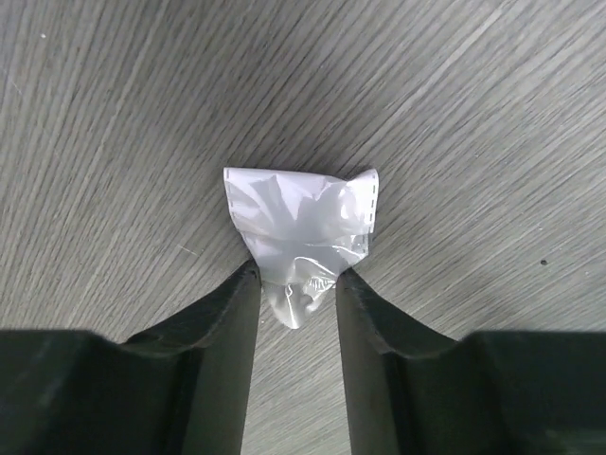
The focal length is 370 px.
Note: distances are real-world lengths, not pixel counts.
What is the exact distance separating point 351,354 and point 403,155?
0.207 feet

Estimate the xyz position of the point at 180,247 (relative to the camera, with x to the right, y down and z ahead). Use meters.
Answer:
(-0.049, 0.008, 0.146)

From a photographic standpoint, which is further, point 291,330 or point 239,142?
point 291,330

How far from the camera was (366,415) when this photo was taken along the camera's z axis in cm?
7.8

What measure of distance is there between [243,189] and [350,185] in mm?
36

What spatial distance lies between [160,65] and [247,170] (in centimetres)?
4.0

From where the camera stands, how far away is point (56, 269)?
0.158 m

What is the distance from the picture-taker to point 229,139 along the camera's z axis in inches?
4.65

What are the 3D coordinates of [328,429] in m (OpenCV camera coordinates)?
(0.015, 0.128, 0.234)

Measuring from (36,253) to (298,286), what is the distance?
0.361 feet

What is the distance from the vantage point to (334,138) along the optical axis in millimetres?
116

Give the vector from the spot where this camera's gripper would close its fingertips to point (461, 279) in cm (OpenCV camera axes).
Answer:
(6.7, 0.3, 0.1)

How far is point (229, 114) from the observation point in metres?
0.113

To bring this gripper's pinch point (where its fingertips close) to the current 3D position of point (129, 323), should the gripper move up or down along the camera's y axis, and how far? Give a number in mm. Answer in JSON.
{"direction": "down", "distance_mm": 29}

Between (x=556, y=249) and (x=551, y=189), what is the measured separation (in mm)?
29

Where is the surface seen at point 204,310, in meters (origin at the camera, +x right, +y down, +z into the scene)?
(-0.026, 0.021, 0.094)

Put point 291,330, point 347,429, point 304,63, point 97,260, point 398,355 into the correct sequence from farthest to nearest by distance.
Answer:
point 347,429, point 291,330, point 97,260, point 304,63, point 398,355

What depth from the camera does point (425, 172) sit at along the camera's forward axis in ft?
0.400

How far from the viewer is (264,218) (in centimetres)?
12.9

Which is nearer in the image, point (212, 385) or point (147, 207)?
point (212, 385)

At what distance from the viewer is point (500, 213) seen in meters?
0.130

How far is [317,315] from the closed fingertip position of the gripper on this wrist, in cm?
2.9

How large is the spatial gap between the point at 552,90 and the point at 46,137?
15.6cm

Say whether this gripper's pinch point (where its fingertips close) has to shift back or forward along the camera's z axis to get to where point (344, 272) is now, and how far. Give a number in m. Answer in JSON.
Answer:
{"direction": "back", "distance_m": 0.018}

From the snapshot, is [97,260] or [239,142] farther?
[97,260]

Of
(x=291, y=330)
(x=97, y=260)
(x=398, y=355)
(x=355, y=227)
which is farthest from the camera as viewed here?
(x=291, y=330)

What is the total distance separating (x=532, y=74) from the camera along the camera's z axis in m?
0.102
